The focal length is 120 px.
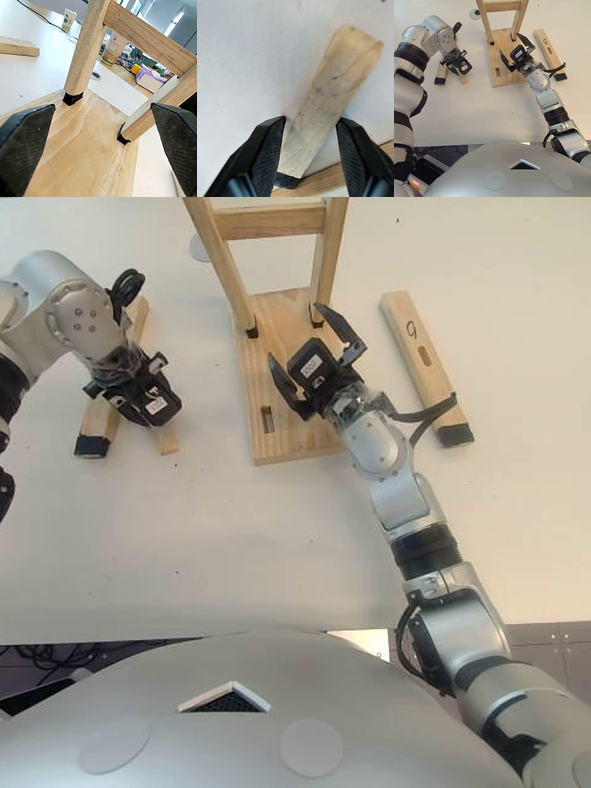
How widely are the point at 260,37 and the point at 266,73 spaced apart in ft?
0.069

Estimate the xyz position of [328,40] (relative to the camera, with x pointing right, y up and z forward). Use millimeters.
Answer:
(19, 33, 73)

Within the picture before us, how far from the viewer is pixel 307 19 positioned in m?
0.072

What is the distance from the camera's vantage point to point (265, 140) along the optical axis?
6.4 centimetres

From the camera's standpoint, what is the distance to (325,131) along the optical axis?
86 millimetres

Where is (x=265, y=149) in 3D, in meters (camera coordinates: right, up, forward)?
(-0.015, -0.026, 0.064)

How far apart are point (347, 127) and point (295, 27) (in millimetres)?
64

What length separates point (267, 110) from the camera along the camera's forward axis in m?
0.100

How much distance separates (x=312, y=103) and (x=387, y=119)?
5.8cm

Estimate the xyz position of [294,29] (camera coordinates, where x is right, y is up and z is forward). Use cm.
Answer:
(0.0, 4.0, 7.5)

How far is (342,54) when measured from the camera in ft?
0.212

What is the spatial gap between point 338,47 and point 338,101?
3.1 centimetres

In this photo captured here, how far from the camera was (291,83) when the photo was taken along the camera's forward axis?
8.8cm

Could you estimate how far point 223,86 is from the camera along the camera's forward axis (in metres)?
0.096

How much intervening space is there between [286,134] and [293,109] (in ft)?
0.080

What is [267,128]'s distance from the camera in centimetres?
7.1

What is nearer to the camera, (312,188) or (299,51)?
(299,51)

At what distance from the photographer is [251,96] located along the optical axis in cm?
9.7

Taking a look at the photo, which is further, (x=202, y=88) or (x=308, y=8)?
(x=202, y=88)

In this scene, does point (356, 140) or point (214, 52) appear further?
point (214, 52)
